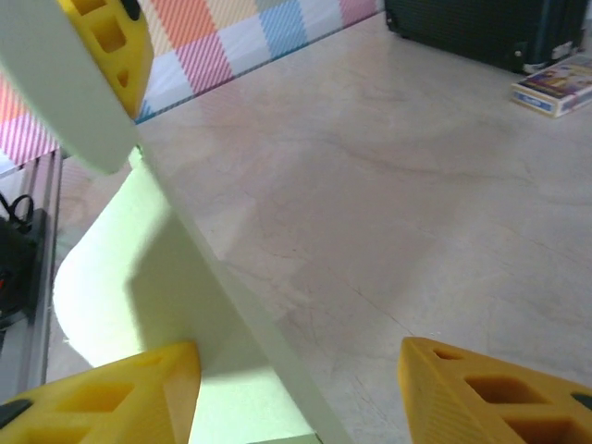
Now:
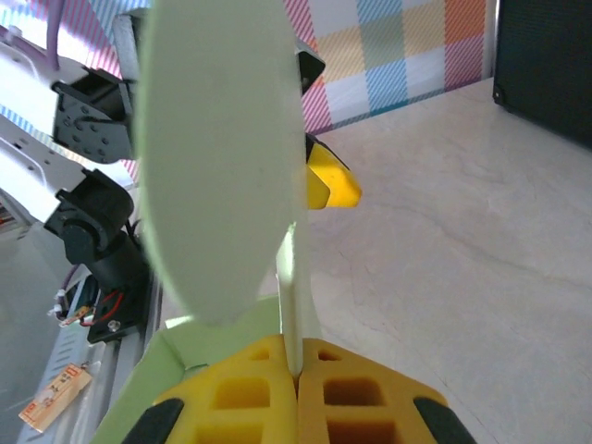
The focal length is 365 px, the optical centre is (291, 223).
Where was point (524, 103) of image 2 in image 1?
[415, 24]
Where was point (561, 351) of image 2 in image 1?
[464, 238]
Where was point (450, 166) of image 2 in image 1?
[352, 94]
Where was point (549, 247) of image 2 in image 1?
[448, 149]
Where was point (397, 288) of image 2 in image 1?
[306, 213]
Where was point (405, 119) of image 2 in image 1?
[306, 59]
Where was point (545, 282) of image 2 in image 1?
[446, 180]
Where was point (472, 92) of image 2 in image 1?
[369, 25]
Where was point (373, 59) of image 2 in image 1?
[265, 1]
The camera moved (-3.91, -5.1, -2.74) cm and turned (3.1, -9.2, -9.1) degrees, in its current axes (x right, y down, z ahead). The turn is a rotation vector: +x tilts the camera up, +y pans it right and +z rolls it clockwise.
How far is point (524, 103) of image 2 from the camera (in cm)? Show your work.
In image 1: (415, 24)
Lens distortion: small
Without the rotation = (415, 24) rotated by (-3.1, 9.2, 9.1) degrees = (511, 62)
Parallax in y = 62 − 103 = -41 px
Pixels from centre = 62 − 223 = -161 px
Depth = (focal length × move down − pixels from centre × move ahead) / parallax = (365 × (-5.1) − (-161) × (-2.74)) / (-41) = (-1861.5 − 441.14) / (-41) = -2302.64 / (-41) = 56.2 cm
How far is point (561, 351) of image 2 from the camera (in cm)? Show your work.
In image 1: (464, 238)
Lens distortion: small
Without the rotation = (464, 238) rotated by (-3.1, 9.2, 9.1) degrees = (537, 295)
Parallax in y = 295 − 351 = -56 px
Pixels from centre = 295 − 223 = 72 px
Depth = (focal length × move down − pixels from centre × move ahead) / parallax = (365 × (-5.1) − 72 × (-2.74)) / (-56) = (-1861.5 − (-197.28)) / (-56) = -1664.22 / (-56) = 29.7 cm
